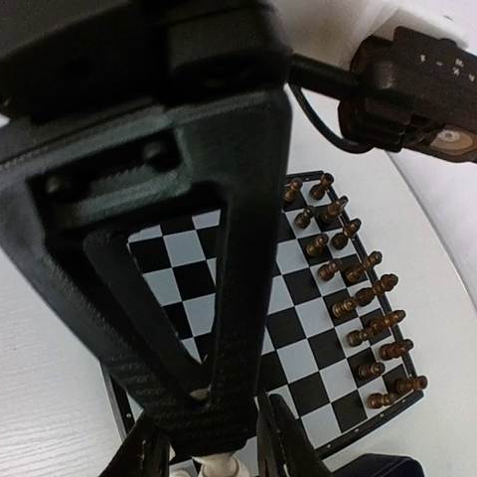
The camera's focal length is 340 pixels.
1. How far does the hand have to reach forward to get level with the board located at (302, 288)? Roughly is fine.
approx. 20 cm
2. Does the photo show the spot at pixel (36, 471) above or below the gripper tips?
below
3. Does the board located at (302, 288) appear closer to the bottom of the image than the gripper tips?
no
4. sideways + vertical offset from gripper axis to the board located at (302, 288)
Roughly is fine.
8 cm right; 9 cm down
